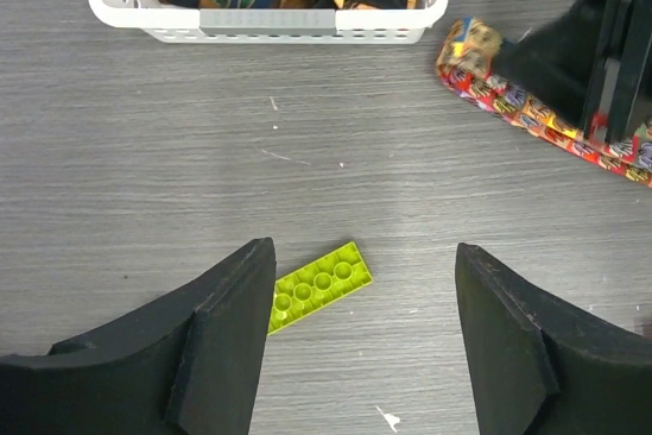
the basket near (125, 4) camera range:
33 cm
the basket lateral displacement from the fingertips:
15 cm left
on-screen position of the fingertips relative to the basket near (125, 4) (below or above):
below
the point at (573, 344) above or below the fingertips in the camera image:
below
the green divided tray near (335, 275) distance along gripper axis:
10 cm
